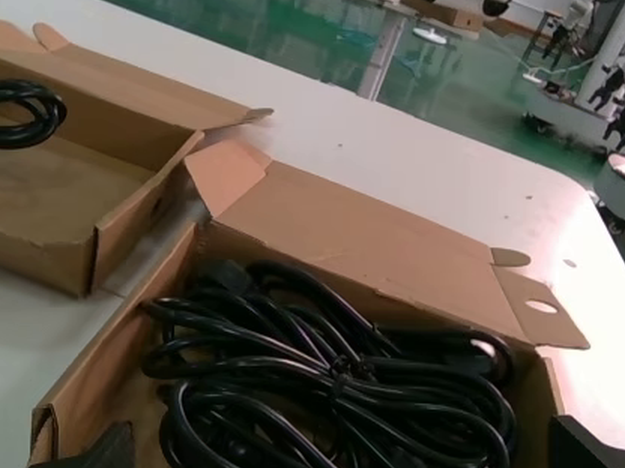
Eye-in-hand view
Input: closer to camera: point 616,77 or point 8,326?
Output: point 8,326
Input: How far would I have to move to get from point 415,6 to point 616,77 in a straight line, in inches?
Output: 44.3 inches
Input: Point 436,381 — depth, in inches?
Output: 12.0 inches
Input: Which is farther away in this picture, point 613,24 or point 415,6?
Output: point 613,24
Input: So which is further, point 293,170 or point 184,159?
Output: point 293,170
